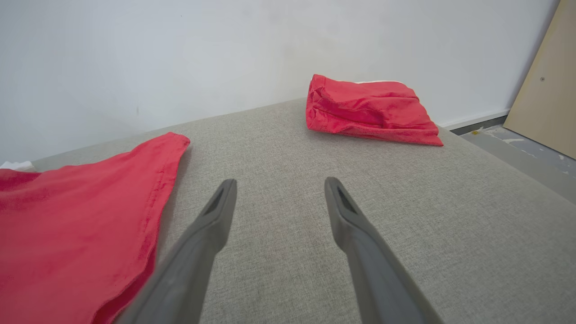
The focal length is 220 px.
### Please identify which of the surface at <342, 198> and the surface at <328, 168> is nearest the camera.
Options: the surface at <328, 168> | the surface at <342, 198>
the surface at <342, 198>

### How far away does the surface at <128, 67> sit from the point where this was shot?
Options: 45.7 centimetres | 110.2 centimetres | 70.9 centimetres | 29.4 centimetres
45.7 centimetres

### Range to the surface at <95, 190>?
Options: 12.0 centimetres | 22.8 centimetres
22.8 centimetres

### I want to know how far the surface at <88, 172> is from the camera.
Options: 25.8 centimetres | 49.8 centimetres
25.8 centimetres

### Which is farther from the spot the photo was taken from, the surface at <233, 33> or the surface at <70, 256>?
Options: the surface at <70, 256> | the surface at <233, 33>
the surface at <233, 33>

